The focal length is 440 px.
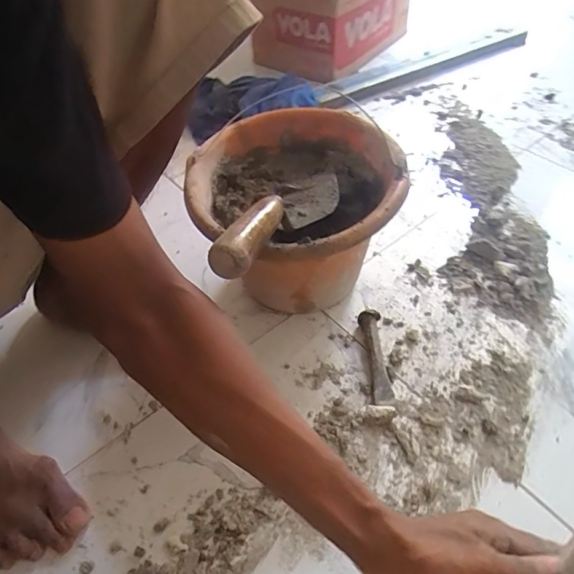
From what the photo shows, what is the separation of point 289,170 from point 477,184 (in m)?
0.327

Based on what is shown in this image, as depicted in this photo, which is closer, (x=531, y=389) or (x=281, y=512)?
(x=281, y=512)

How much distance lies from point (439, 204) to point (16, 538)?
66.4cm

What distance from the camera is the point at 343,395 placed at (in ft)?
1.606

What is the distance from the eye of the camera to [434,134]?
80.2 centimetres

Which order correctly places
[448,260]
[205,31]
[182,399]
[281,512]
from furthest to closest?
[448,260] → [281,512] → [182,399] → [205,31]

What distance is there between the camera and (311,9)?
0.845 m

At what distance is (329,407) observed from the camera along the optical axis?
479 millimetres

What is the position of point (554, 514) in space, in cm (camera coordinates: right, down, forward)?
(24.3, 20.7, 40.3)

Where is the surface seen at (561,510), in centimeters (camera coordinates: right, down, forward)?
(25.1, 20.4, 40.4)

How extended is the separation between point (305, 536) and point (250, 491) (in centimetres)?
6.4

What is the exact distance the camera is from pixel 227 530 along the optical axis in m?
0.401

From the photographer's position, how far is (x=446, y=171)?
0.736 m

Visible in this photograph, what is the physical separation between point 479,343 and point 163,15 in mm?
456

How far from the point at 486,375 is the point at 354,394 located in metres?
0.149

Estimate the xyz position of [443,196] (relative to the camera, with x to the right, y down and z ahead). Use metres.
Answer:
(0.246, -0.142, 0.696)

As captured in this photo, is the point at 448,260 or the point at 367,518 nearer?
the point at 367,518

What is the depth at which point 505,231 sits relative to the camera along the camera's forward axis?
0.631m

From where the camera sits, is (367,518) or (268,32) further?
(268,32)

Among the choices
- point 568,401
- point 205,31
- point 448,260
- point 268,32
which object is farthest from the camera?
point 268,32

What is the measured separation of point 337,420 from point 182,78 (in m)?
0.352

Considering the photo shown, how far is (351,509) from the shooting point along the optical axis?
30.8 centimetres

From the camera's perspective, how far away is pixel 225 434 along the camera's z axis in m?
0.314
